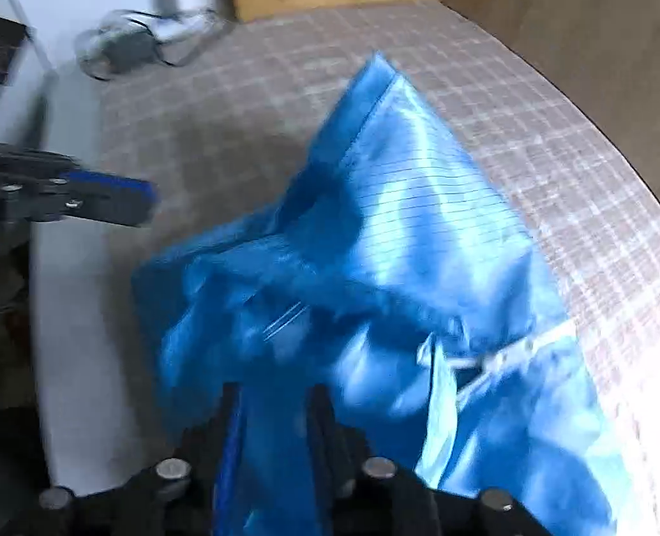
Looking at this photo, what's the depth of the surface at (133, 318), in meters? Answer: Somewhere near 0.276 m.
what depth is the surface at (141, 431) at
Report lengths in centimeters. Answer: 23.0 cm from the camera.
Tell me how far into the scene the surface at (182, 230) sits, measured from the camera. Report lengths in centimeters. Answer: About 32.1 cm.
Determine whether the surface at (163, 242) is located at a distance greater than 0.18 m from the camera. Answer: yep
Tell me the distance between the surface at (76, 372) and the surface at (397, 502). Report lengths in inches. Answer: It's about 11.0 in.
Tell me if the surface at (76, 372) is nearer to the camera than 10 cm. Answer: nope
